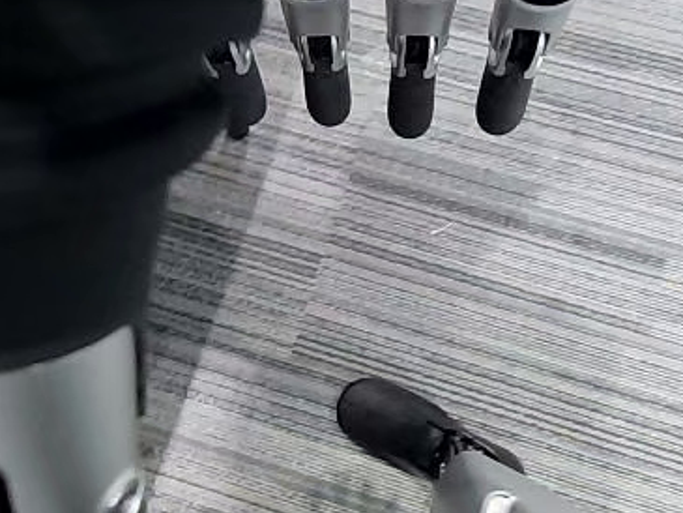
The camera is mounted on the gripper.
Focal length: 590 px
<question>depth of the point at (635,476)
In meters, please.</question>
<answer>about 0.535 m</answer>
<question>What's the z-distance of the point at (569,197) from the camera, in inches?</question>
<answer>about 23.4 in</answer>
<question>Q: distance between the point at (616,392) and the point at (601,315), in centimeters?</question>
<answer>about 7.4 cm</answer>
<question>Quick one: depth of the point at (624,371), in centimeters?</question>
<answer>about 55.6 cm</answer>
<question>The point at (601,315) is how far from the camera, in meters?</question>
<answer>about 0.568 m</answer>
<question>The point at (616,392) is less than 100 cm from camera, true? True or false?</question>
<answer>true</answer>
